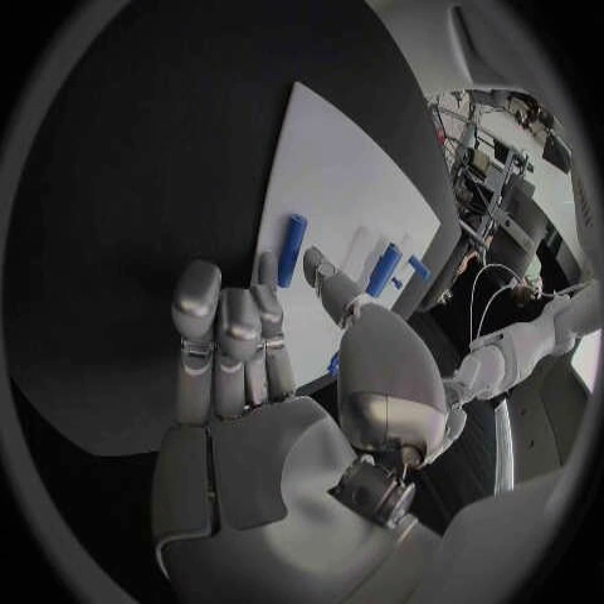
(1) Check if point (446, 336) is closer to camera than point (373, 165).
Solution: no
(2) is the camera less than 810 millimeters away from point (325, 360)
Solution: yes
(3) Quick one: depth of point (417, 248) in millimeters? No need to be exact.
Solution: 269 millimeters
